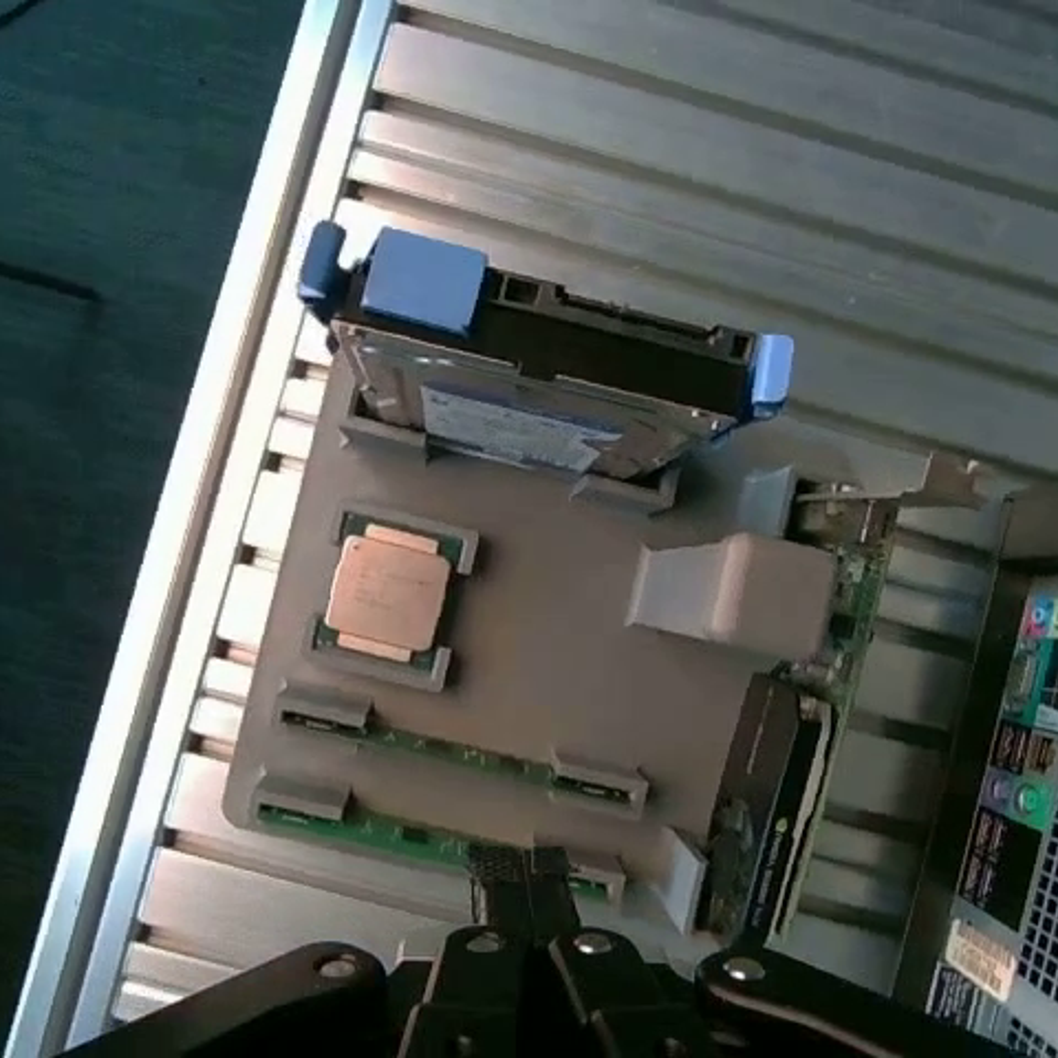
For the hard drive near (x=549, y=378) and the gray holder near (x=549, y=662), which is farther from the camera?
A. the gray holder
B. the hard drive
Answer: A
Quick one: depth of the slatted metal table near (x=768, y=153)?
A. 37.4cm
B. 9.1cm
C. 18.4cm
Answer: A
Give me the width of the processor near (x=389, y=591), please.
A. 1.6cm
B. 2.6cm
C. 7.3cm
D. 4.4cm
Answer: D
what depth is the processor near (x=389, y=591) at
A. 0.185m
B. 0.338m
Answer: B
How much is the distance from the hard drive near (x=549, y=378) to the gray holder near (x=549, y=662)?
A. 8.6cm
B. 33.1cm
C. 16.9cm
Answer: C
